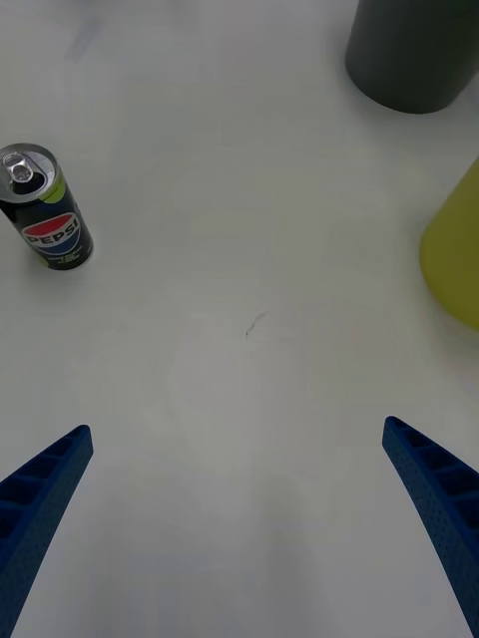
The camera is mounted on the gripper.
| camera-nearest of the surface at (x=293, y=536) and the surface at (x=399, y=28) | surface at (x=293, y=536) |
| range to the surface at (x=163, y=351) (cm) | 34.2 |
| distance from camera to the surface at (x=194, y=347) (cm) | 34.7 |
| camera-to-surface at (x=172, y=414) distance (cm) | 32.4 |
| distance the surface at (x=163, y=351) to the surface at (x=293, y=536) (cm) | 18.3 |
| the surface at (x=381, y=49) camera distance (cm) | 43.0 |
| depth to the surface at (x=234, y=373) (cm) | 34.4 |
